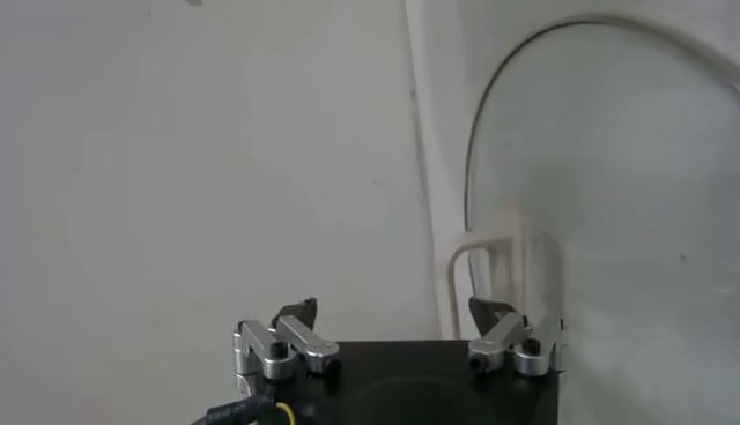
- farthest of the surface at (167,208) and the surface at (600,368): The surface at (167,208)
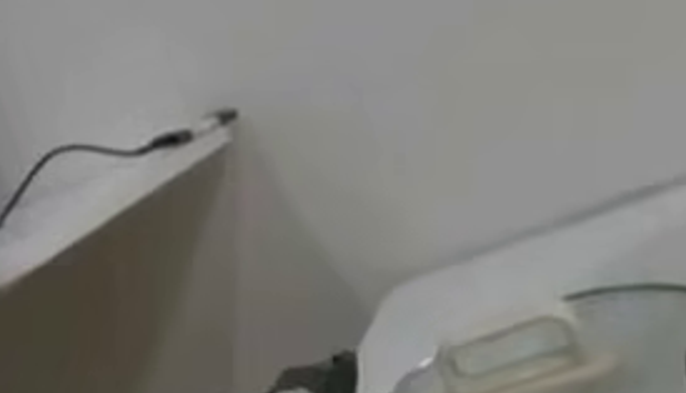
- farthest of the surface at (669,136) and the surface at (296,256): The surface at (296,256)
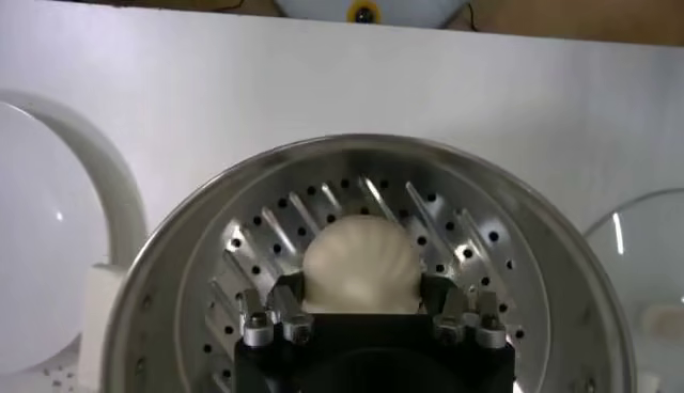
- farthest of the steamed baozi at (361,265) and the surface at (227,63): The surface at (227,63)
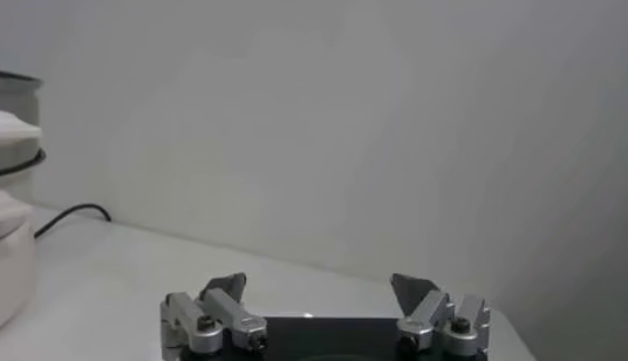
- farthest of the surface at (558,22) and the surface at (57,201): The surface at (57,201)
